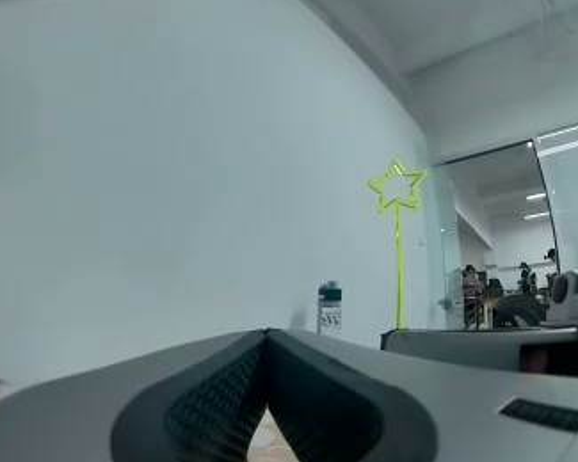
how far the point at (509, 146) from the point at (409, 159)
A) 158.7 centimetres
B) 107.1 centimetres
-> A
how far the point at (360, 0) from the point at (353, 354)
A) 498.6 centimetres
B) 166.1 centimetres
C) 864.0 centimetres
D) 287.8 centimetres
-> D
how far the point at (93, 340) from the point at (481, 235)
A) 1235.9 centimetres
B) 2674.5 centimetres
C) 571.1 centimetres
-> C
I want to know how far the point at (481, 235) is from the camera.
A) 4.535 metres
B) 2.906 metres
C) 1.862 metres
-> A
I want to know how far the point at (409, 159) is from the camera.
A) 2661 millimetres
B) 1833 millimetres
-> B
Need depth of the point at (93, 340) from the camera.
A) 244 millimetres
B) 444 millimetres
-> B
